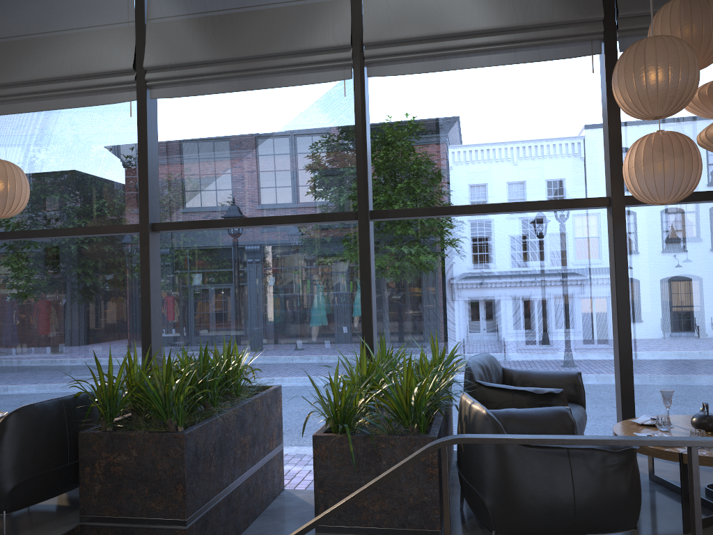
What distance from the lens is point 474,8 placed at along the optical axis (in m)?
5.18

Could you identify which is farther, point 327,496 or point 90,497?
point 90,497

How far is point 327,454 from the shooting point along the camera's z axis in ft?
11.3

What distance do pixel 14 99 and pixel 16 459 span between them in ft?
13.0

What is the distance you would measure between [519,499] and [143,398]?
2.21 meters

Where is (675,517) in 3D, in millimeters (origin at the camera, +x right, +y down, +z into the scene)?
(1810, 1418, 3509)

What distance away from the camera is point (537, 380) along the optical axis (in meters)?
4.84

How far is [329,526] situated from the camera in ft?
11.3

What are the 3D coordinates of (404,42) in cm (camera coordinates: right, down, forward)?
(42, -193, 530)

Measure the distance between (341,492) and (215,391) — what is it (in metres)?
1.31

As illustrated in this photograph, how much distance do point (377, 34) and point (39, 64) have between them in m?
3.31

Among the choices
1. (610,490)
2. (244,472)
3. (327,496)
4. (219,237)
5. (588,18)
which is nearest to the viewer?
(610,490)

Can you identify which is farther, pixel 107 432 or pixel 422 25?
pixel 422 25

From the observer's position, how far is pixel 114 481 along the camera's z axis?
12.2 feet

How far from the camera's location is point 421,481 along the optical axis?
11.0 feet

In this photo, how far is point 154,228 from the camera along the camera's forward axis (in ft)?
18.9

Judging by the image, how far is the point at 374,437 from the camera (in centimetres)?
341

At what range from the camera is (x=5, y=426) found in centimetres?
353

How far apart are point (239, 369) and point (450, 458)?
1763 millimetres

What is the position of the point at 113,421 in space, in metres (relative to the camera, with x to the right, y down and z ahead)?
(-1.59, 1.01, 4.04)

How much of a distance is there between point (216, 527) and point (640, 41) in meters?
3.95

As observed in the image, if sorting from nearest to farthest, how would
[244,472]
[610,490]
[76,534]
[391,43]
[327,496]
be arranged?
[610,490]
[327,496]
[76,534]
[244,472]
[391,43]
